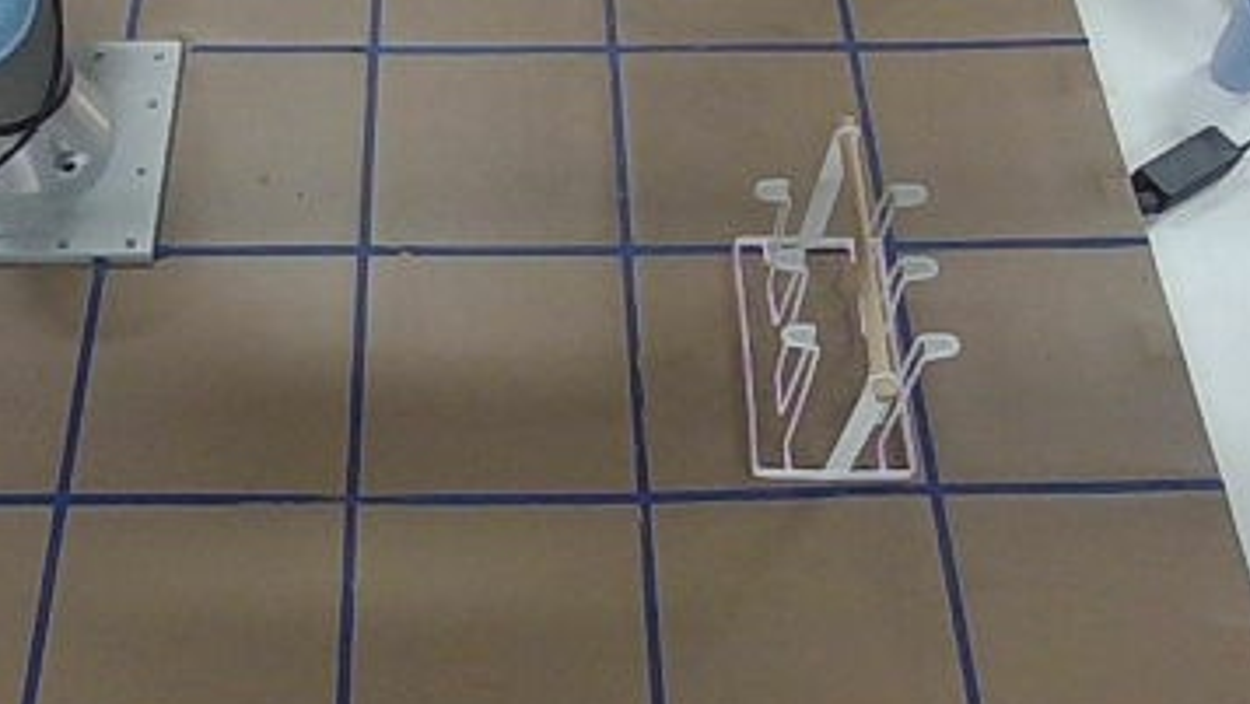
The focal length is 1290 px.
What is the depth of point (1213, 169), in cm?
129.5
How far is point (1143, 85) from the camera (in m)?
1.367
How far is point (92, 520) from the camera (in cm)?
105.5
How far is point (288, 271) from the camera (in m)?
1.175
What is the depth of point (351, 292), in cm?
115.9
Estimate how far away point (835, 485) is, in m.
1.062
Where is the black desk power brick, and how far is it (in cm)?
(1195, 159), 129.2 cm
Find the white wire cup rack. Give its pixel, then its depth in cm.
(831, 373), 111.5 cm
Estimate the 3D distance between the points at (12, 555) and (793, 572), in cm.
62.6
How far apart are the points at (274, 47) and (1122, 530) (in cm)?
88.9
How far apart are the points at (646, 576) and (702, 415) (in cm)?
15.2
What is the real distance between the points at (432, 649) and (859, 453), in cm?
38.4
